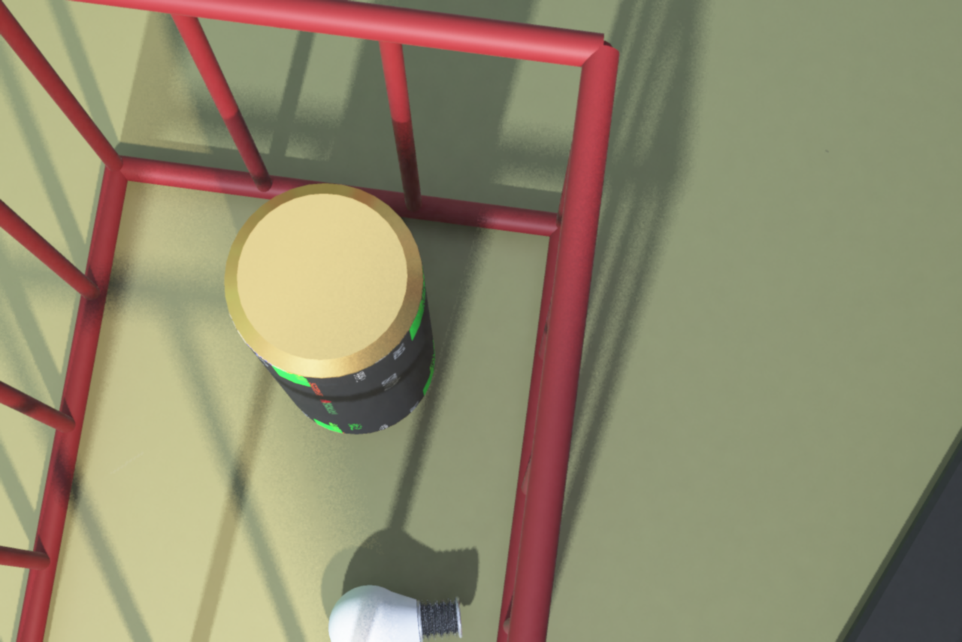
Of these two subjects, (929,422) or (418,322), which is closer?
(418,322)

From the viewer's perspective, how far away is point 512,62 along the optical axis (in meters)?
0.572

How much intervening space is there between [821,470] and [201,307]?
22.1cm

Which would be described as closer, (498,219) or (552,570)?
(552,570)

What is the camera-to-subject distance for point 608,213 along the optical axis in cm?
56.1

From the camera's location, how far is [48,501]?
20.92 inches

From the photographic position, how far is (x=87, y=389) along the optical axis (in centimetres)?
54.2

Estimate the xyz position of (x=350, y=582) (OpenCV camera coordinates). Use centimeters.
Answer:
(-4.4, 8.9, 53.7)

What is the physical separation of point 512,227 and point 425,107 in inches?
2.23

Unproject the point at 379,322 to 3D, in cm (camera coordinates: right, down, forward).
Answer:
(-2.7, 0.0, 41.7)

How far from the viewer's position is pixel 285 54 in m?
0.572

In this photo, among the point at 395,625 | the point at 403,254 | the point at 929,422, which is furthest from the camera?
the point at 929,422

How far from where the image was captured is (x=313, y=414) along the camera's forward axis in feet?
1.682

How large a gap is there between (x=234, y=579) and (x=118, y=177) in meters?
0.145

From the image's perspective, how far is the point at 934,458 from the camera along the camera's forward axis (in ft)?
1.789

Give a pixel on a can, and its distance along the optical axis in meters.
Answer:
[334,305], 0.418 meters

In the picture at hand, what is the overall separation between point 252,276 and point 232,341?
13.7 cm

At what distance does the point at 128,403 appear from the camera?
0.548 meters
